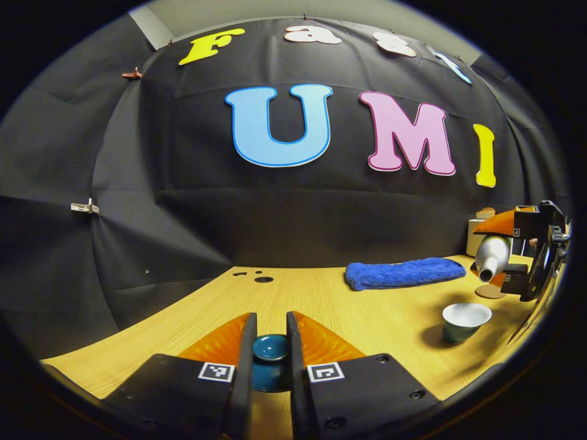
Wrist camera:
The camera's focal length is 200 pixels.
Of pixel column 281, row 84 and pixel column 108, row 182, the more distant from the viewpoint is pixel column 281, row 84.
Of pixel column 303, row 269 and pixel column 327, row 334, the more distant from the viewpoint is pixel column 303, row 269.
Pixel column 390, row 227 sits 60.9 cm from the camera.
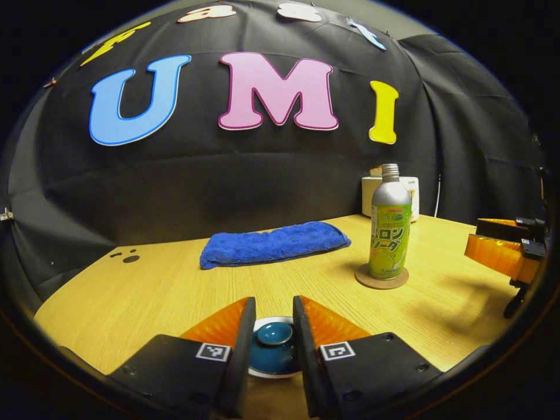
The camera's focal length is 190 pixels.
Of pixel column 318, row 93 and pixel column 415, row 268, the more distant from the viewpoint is pixel column 318, row 93.
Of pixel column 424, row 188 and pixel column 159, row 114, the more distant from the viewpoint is pixel column 424, row 188.
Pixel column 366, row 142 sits 57.6 cm from the camera.
